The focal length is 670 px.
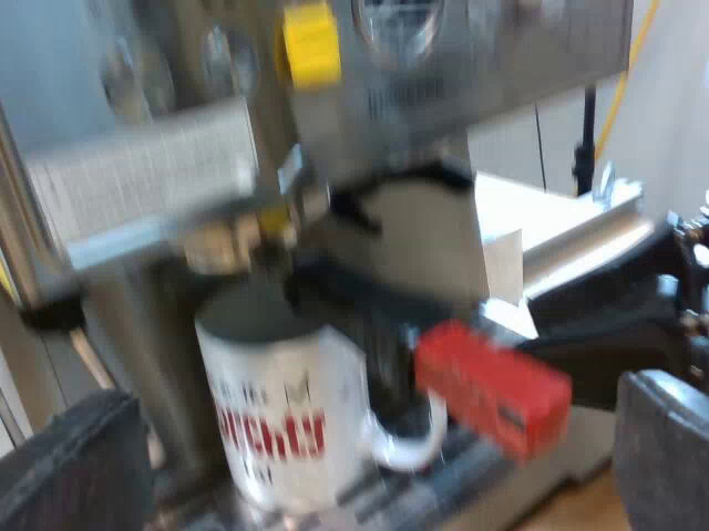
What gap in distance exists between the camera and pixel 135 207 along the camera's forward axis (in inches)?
8.06

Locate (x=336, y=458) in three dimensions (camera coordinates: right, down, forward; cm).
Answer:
(-1.4, 8.9, 33.9)

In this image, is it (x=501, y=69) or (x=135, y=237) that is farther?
(x=501, y=69)

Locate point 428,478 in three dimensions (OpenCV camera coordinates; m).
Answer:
(0.034, 0.103, 0.354)

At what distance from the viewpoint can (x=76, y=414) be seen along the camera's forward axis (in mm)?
105

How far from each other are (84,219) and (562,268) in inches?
21.18

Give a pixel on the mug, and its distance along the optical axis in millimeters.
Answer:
[283,426], 319 millimeters

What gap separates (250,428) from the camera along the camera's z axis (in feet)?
1.060

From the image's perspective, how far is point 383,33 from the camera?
24.6 centimetres

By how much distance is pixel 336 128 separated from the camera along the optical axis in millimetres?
244

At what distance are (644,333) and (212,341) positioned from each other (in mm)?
185

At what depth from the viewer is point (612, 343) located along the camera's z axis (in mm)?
250

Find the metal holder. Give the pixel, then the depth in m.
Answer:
[338,293], 0.240 m

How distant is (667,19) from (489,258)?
1.085 m

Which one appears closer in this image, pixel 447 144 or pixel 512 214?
pixel 447 144

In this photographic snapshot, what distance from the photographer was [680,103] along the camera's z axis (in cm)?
141.0

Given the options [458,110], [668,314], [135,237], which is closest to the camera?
[135,237]

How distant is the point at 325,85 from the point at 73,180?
91 mm

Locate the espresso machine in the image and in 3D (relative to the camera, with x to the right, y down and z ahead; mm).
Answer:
[476,77], at (48, -86, 285)

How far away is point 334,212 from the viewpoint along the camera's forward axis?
33.5 centimetres
